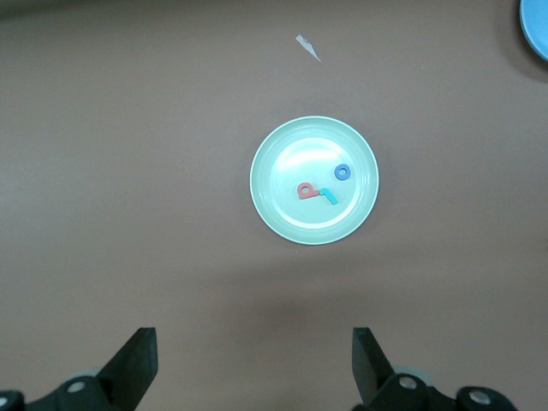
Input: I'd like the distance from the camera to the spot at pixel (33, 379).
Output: Looks like 0.586 m.
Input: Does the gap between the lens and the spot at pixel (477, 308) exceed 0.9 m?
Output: no
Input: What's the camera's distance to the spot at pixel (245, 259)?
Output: 0.551 m.
